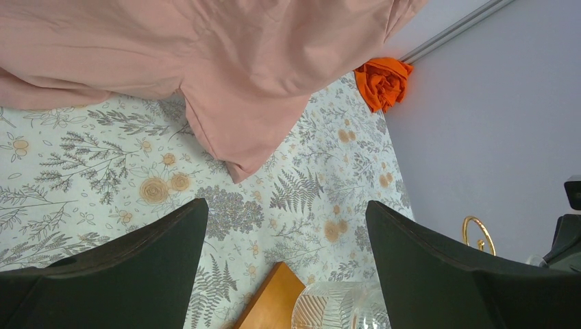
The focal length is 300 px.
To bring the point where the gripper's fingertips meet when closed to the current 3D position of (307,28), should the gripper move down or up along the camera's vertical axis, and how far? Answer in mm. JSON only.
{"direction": "up", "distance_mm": 207}

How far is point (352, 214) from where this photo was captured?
2.292 ft

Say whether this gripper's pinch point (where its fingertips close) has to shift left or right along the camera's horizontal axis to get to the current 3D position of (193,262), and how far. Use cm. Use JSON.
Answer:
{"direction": "left", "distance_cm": 4.1}

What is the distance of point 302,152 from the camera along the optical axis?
2.152 ft

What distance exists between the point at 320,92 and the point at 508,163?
1.754ft

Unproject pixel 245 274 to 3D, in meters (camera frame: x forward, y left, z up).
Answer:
(0.476, 0.075, -0.173)

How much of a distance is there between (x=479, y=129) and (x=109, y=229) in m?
0.910

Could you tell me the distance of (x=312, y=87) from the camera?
19.74 inches

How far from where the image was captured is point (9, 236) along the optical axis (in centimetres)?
31.4

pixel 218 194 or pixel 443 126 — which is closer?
pixel 218 194

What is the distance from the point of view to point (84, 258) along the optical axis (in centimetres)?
7.6

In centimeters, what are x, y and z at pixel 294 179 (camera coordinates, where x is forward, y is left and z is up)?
(61.3, -0.6, -2.6)

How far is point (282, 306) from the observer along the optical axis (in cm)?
48.0

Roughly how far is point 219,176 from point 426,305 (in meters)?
0.449

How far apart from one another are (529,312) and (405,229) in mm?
50

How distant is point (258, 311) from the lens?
451 mm

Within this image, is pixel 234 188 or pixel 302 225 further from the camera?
pixel 302 225

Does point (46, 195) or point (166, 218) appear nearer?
point (166, 218)

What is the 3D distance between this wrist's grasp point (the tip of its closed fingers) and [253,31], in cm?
30.2

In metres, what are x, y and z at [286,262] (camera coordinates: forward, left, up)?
(0.534, 0.011, -0.173)

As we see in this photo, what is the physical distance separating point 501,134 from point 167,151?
83.1 cm

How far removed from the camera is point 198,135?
1.458ft

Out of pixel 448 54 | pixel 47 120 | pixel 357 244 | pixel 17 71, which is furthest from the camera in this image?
pixel 448 54

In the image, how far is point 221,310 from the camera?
0.433 m

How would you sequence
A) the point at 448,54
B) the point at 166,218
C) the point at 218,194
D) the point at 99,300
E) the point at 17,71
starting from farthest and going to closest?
the point at 448,54 → the point at 218,194 → the point at 17,71 → the point at 166,218 → the point at 99,300

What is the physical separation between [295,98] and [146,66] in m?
0.301

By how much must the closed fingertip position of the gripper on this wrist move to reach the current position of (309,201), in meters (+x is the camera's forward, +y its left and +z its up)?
(0.472, -0.039, -0.052)
